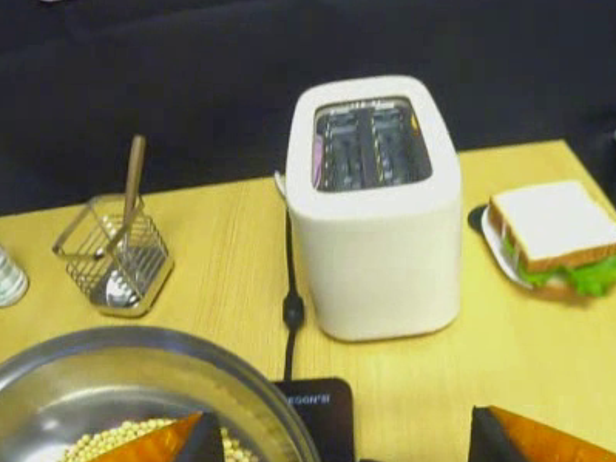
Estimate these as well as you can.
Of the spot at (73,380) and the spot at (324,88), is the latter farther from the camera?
yes

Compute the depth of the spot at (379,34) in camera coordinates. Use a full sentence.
The estimated depth of the spot at (379,34) from the camera is 663 mm.

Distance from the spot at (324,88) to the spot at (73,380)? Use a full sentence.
Measured in 3D, the distance from the spot at (73,380) to the spot at (324,88) is 389 mm.

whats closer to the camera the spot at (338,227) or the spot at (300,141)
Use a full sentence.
Of the spot at (338,227) and the spot at (300,141), the shallower in depth is the spot at (338,227).

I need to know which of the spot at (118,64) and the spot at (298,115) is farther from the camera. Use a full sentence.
Given the spot at (118,64) and the spot at (298,115), the farther one from the lens is the spot at (118,64).

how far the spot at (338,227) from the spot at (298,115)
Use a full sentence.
distance from the spot at (338,227) to the spot at (298,115) is roughly 174 mm

